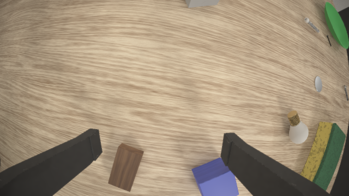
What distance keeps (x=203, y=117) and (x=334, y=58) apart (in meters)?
0.314

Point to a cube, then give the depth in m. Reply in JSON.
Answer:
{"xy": [215, 179], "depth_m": 0.110}

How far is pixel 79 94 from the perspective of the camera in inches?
5.20

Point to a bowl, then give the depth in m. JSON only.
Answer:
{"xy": [330, 28], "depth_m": 0.159}

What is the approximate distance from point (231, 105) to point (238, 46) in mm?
66

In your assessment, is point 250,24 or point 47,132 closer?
point 47,132

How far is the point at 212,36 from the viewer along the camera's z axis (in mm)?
147

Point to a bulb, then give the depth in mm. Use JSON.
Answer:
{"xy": [297, 128], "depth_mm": 133}

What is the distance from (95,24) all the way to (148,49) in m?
0.070

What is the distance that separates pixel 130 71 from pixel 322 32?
0.344 meters

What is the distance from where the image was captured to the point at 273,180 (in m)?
0.055

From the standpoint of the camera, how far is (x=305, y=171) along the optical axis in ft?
0.481

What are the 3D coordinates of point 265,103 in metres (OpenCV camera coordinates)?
(0.104, 0.006, 0.150)

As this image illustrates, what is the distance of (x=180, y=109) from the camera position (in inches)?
5.55

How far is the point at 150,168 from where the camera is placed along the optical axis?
0.137m

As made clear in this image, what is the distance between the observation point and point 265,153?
149 mm

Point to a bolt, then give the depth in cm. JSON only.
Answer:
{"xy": [311, 24], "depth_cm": 16.0}

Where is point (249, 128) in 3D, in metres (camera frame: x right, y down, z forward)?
(0.080, 0.033, 0.147)

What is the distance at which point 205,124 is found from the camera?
0.468ft

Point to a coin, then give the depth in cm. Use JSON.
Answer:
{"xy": [318, 84], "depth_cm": 16.0}

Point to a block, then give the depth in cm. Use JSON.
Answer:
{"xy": [125, 167], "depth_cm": 12.1}
